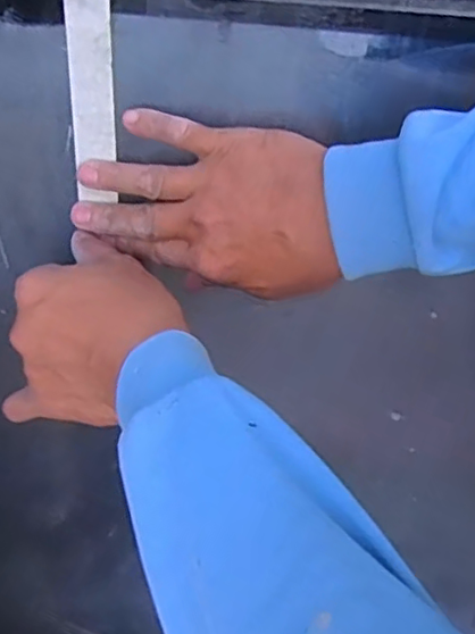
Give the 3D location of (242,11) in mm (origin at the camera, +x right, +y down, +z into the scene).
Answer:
(3, -156, 344)

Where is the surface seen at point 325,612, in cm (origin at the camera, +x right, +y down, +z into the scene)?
(2.6, 8.8, 20.4)

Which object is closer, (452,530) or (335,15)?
(335,15)

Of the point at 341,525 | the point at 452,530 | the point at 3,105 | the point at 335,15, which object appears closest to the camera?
the point at 341,525

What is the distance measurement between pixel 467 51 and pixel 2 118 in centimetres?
25.9

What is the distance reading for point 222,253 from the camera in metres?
0.36

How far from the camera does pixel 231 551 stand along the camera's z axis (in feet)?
0.72

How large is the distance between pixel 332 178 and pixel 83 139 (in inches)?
5.91

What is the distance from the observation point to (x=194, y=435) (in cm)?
25.8

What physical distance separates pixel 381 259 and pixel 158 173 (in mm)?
135

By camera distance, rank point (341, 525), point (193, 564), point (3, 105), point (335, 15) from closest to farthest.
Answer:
point (193, 564)
point (341, 525)
point (335, 15)
point (3, 105)

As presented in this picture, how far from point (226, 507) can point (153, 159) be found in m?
0.23

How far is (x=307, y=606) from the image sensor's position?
205mm

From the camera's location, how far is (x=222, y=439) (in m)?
0.26

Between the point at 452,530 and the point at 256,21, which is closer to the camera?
the point at 256,21

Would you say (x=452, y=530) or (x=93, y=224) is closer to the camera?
(x=93, y=224)

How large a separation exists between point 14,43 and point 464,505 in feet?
1.47

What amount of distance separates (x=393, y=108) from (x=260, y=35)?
0.08 meters

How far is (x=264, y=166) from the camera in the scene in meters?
0.35

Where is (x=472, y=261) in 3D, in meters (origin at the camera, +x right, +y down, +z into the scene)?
(0.114, -0.027, 0.330)

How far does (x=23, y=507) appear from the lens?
0.59 meters

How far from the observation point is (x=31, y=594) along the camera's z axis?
2.221 ft

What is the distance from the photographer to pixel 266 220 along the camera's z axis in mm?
350
